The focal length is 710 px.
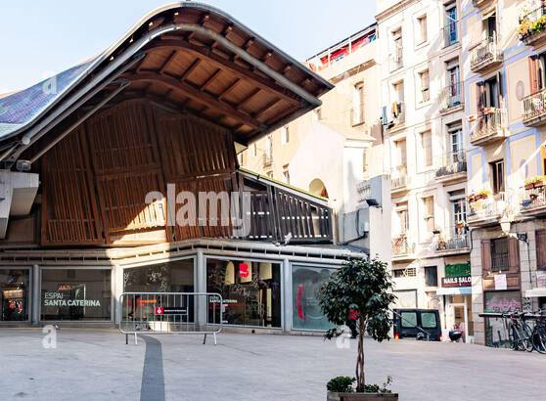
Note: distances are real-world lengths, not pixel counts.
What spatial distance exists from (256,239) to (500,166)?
1367cm

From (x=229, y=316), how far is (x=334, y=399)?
17374 millimetres

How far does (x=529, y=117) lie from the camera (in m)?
32.7

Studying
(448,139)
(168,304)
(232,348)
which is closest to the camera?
(232,348)

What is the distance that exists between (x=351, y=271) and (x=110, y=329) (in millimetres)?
19609

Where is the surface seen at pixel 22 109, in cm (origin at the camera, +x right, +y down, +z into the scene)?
(-926, -338, 2575)

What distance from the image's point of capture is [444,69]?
4164 centimetres

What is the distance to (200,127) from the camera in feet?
101

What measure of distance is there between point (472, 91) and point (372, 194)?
11333 millimetres

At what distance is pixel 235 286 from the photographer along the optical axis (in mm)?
27413

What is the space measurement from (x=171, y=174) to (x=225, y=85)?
16.1 ft

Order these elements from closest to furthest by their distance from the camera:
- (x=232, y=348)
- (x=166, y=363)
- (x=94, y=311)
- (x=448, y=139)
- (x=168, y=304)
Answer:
1. (x=166, y=363)
2. (x=232, y=348)
3. (x=168, y=304)
4. (x=94, y=311)
5. (x=448, y=139)

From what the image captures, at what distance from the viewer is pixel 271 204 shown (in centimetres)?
3070

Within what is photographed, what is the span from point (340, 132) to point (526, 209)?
17.8m

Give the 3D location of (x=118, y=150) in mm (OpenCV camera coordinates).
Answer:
(-6656, -2149, 30225)

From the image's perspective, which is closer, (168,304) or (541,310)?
(168,304)

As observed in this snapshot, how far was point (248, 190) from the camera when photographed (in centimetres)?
3039

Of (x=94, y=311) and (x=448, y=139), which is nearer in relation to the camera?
(x=94, y=311)

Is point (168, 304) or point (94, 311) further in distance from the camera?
point (94, 311)

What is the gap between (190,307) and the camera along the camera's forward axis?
2573 cm

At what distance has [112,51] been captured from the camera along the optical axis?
72.3 feet

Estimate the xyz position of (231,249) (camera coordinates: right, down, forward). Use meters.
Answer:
(-1.67, 1.96, 27.74)

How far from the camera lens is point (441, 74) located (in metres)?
41.9
